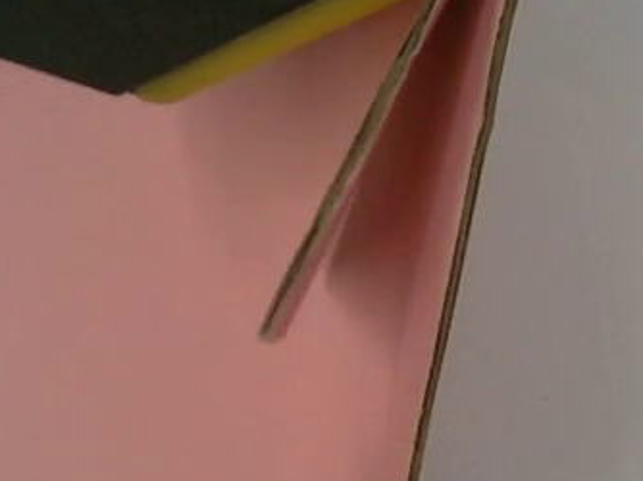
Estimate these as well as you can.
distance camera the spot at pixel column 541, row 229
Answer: Roughly 7.8 in
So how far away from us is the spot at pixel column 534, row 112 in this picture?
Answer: Roughly 8.0 in
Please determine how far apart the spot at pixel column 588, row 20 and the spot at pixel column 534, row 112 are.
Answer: Roughly 1.2 in
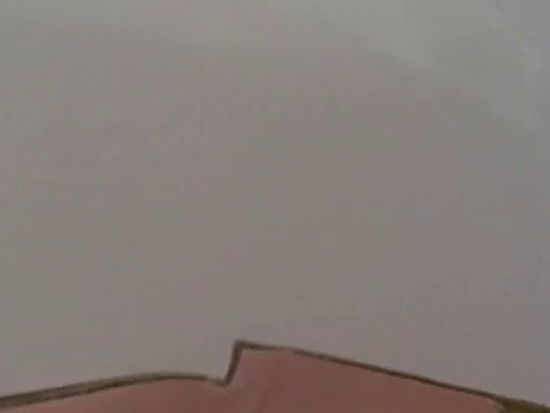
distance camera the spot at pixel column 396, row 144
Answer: Roughly 8.7 in
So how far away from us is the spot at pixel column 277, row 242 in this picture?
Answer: Roughly 7.8 in
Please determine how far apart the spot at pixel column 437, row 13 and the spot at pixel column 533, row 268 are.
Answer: Roughly 2.9 in
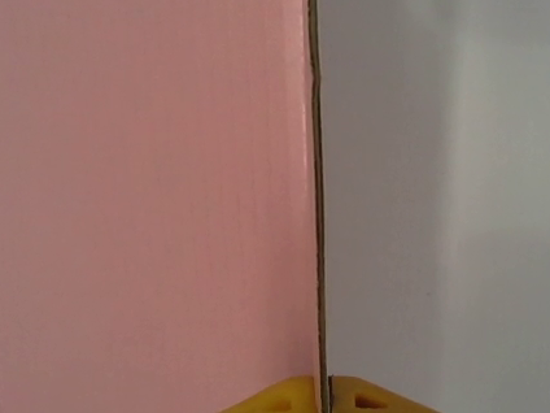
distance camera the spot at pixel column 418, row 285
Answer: Roughly 7.2 in
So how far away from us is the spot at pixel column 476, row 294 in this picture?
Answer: Roughly 7.4 in
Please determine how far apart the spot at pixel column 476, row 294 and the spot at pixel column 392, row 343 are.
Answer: Roughly 1.5 in
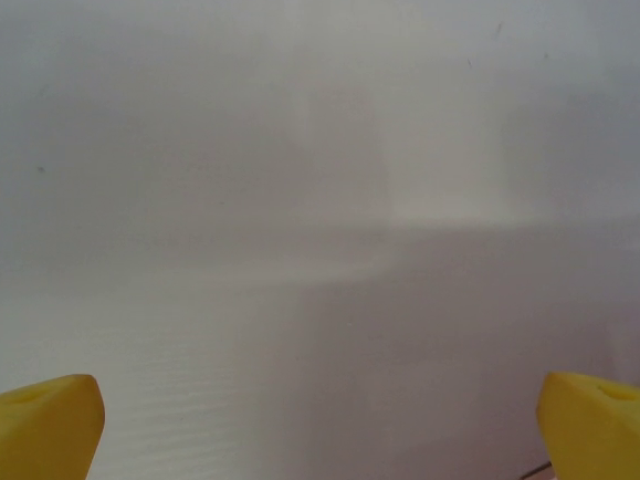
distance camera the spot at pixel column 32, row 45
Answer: Roughly 6.2 in
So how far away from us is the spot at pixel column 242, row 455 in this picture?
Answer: Roughly 6.7 in
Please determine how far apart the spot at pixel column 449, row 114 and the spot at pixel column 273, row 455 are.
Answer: Roughly 7.4 in
